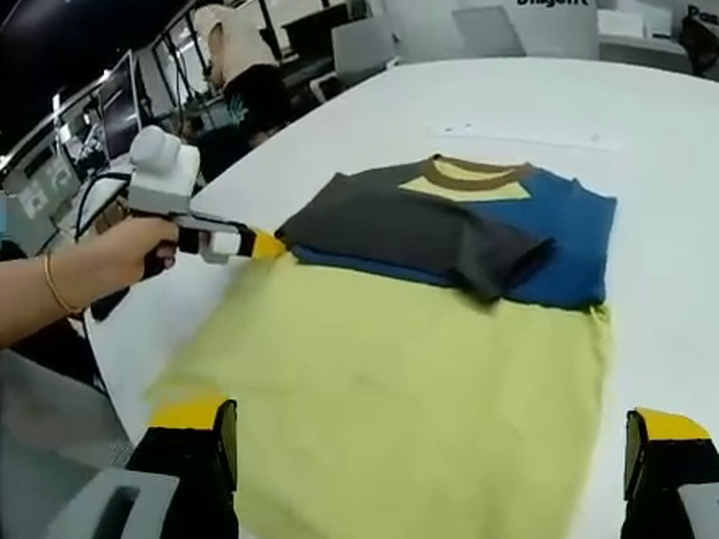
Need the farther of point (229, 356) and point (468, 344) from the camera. point (229, 356)
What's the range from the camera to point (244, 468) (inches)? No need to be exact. 8 inches
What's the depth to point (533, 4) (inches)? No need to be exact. 66 inches
